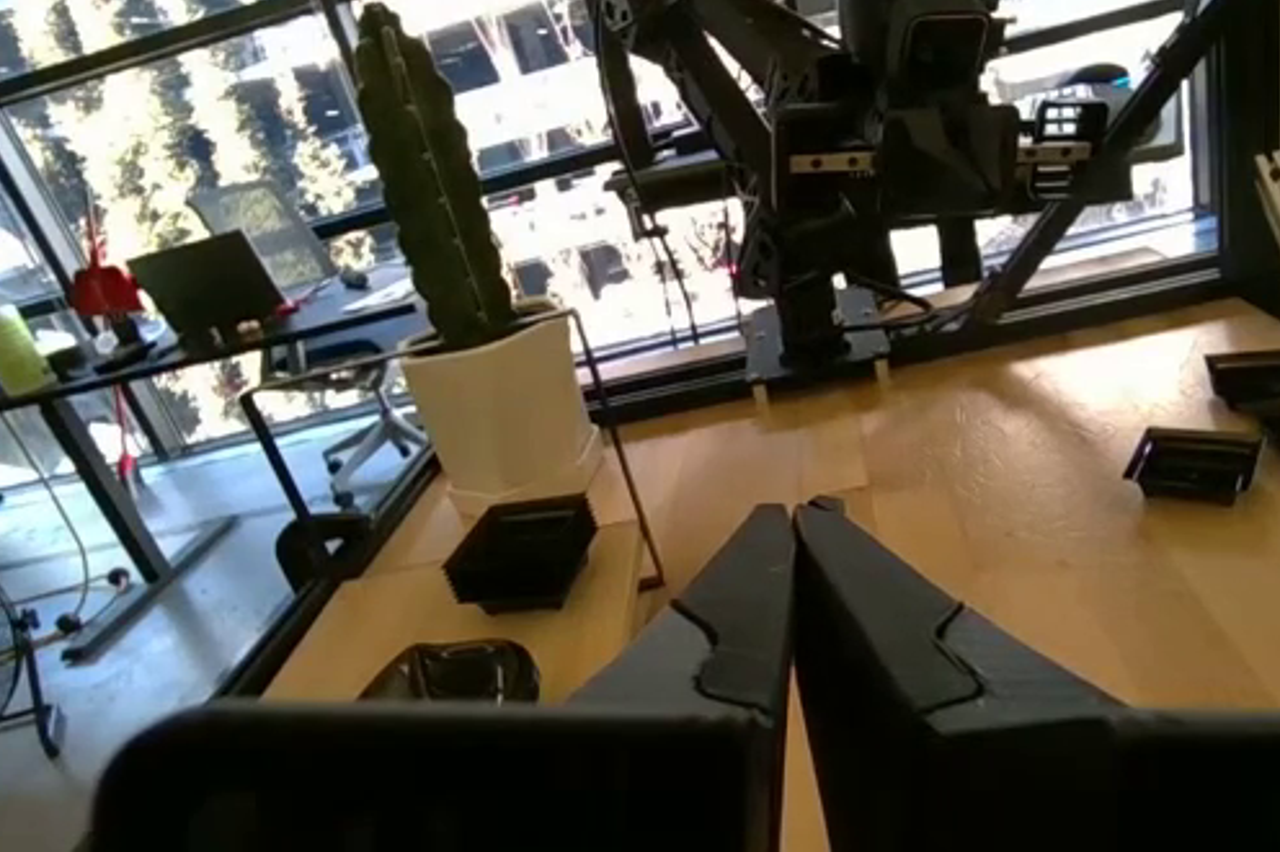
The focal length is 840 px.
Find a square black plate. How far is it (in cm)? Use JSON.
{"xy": [512, 566], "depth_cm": 45.8}
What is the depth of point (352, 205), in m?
3.245
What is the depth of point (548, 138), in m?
3.171
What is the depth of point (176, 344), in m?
2.138
